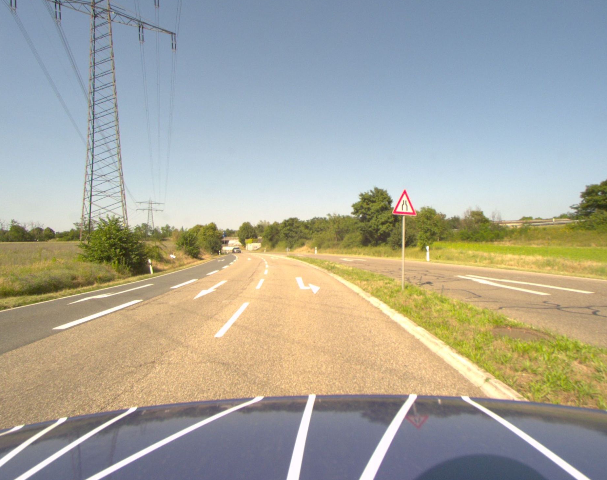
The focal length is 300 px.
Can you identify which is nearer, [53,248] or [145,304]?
[145,304]

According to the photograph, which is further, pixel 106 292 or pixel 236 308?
pixel 106 292

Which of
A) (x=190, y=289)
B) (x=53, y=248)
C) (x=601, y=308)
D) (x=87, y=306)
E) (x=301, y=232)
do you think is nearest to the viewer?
(x=601, y=308)

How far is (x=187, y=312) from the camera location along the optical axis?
7873 mm

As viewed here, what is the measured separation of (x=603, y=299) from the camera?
7591mm

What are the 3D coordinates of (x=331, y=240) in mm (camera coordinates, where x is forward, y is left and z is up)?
(54239, -5207, -98)

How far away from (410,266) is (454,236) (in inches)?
1997

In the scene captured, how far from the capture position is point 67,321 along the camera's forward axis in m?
7.45

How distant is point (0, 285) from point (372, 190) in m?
35.9

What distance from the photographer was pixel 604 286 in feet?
30.6

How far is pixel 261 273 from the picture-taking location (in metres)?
18.7

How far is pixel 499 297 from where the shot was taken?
325 inches

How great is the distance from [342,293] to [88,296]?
31.8ft

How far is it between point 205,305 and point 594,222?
58159 mm

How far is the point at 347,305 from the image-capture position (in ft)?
26.3

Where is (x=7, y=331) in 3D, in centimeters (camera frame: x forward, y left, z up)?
(674, 649, -201)

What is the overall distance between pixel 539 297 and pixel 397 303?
14.6ft

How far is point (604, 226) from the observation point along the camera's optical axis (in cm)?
4197

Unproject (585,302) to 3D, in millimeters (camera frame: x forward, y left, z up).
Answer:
(7231, -7074, -1577)

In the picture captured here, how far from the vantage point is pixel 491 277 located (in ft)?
41.4

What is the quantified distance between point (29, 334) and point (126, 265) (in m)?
17.2

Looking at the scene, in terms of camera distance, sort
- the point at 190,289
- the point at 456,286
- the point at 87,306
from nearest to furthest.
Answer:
the point at 87,306 < the point at 456,286 < the point at 190,289

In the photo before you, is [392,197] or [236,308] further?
[392,197]
